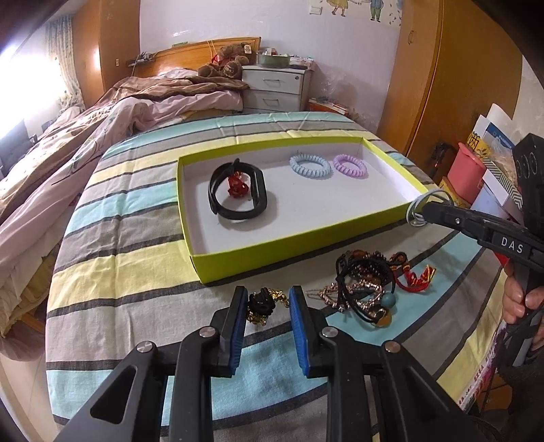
As far as I can tell, the lime-green tray at (272, 253) is 0.153 metres from the camera.
Looking through the camera, the striped bedspread at (136, 245) is about 0.168 metres away.
The distance from the camera to the surface at (315, 150) is 0.279 metres.
The surface at (120, 120) sits deeper in the scene than the surface at (356, 251), by 0.317 metres.
Comparing how far the surface at (169, 268) and the surface at (384, 99) are from the camera, the farther is the surface at (384, 99).
The estimated depth of the surface at (264, 232) from the camera is 0.188 metres.
The straight-line distance between the lime-green tray at (272, 253) and the surface at (315, 150) is 0.198 metres.
Relative to the camera, the surface at (421, 306) sits at a depth of 0.144 metres.
